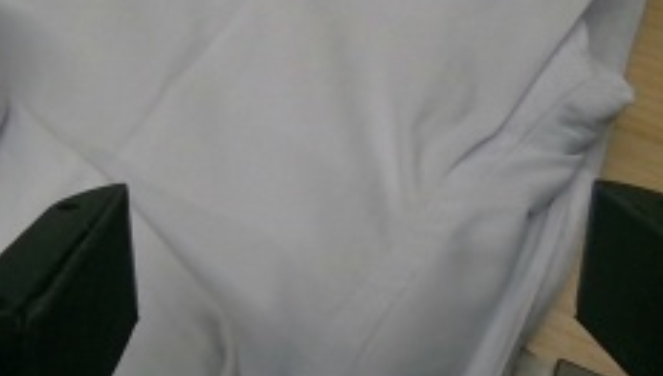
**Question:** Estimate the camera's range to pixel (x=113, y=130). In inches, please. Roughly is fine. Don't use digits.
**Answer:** Seven inches.

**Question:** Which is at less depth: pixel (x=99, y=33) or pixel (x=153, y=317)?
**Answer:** Pixel (x=153, y=317).

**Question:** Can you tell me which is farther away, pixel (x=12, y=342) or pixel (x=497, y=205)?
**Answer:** Pixel (x=497, y=205).

